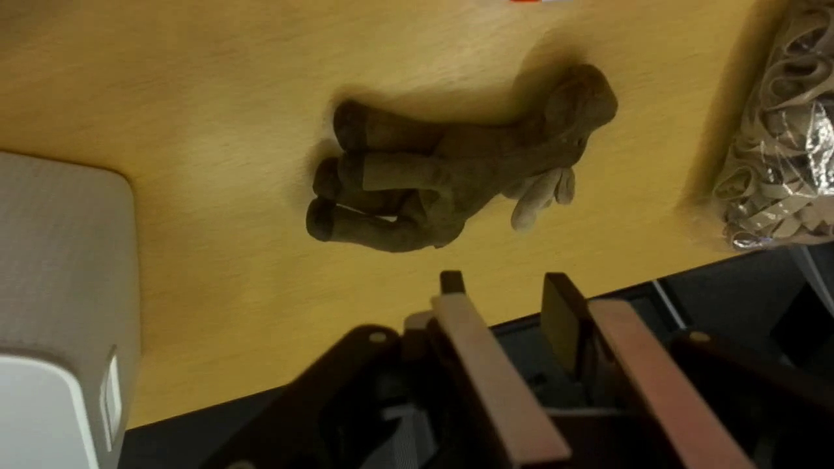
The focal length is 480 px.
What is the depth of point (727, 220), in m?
0.412
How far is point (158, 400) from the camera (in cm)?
59.4
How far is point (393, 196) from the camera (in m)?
0.371
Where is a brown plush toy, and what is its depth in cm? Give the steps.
Location: (456, 166)
Edges: (313, 185), (587, 143)
Size in the image = √((587 − 313)² + (185 − 143)²) = 277 px
Physical size ≈ 20.1 cm
Depth = focal length × physical size / size in the image = 480 × 20.1 / 277 = 34.8 cm
